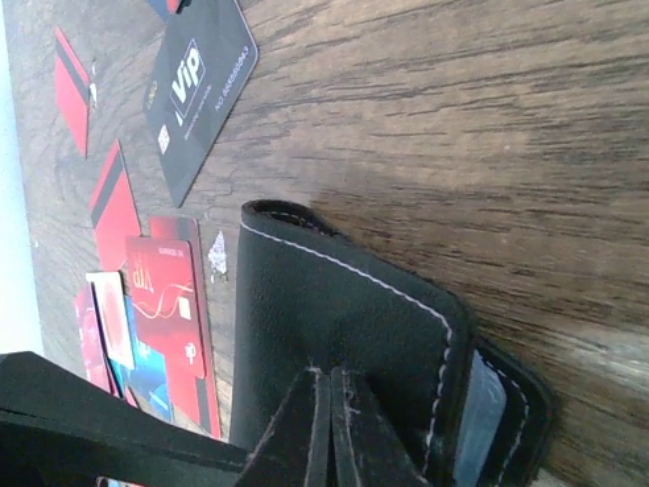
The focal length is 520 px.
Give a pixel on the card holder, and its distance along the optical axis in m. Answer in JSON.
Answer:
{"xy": [338, 297], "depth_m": 0.096}

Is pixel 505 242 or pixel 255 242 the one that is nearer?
pixel 505 242

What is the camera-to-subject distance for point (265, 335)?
118mm

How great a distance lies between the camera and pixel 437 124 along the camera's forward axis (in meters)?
0.093

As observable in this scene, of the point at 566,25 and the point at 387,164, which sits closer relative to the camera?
the point at 566,25

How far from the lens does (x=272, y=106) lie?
0.137 m

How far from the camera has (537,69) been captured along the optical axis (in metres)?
0.076

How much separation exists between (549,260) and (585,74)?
2.8 centimetres

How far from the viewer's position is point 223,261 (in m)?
0.176

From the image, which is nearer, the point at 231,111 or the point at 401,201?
the point at 401,201

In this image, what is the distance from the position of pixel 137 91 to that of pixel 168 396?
0.457 feet

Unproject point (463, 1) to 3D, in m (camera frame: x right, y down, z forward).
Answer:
(0.024, -0.041, 0.085)

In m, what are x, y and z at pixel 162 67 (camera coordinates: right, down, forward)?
(-0.062, -0.068, 0.194)

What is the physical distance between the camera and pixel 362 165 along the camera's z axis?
0.112m

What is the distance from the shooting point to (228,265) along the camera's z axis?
0.172 metres

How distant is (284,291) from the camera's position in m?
0.109

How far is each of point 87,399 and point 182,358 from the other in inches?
4.10

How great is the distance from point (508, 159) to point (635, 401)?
0.040 metres
